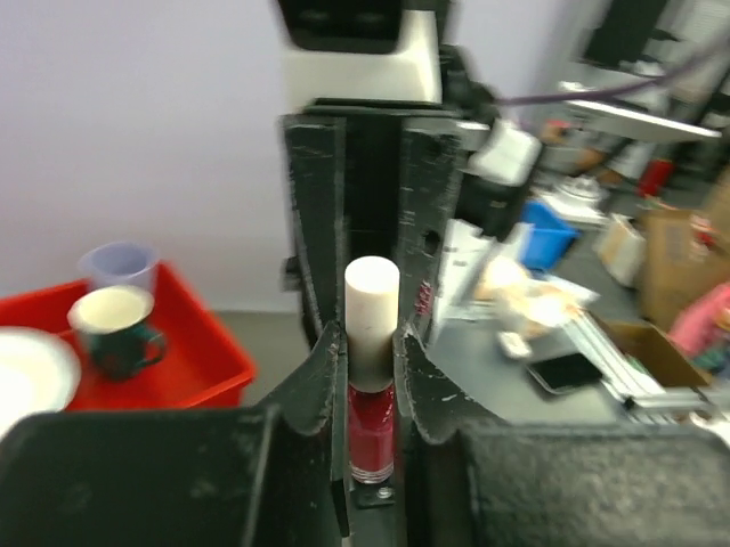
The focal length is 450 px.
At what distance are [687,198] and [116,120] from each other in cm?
435.5

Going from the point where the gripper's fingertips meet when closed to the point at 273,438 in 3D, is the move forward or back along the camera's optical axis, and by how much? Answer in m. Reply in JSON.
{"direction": "back", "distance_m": 0.116}

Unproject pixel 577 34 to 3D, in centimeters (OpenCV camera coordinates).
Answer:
(29.4, -34.0, 62.6)

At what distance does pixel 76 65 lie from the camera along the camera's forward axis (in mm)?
561

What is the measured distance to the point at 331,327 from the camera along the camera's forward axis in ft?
0.437

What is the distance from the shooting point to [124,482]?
0.031 metres

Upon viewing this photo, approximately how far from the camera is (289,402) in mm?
81

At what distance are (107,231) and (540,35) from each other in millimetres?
716

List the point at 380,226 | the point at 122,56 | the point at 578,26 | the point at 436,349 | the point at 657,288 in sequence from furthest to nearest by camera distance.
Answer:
1. the point at 657,288
2. the point at 436,349
3. the point at 578,26
4. the point at 122,56
5. the point at 380,226

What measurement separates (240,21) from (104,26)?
0.164 metres

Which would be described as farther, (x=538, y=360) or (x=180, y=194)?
(x=538, y=360)

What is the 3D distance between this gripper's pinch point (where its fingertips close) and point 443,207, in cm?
5.1

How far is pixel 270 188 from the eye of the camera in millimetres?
701

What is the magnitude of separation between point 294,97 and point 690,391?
2.965 feet

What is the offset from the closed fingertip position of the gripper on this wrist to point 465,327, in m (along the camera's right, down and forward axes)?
(0.183, 0.084, 0.712)

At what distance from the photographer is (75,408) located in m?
0.565

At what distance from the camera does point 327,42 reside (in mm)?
153

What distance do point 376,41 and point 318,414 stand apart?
129 mm

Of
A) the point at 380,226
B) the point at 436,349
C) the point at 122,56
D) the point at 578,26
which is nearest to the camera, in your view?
the point at 380,226

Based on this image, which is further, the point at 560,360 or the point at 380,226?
the point at 560,360

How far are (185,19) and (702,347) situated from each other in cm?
245.3

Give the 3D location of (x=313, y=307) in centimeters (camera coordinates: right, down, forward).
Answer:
(-2.1, 1.2, 16.6)

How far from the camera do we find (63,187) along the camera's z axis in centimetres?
64.2

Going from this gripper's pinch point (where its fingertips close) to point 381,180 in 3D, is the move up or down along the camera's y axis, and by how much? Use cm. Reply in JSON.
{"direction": "up", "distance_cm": 5.6}

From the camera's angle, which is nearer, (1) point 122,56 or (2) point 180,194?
(1) point 122,56

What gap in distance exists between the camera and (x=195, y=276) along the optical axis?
0.767 m

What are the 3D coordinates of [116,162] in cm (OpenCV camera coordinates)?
(-36.6, -16.1, 63.6)
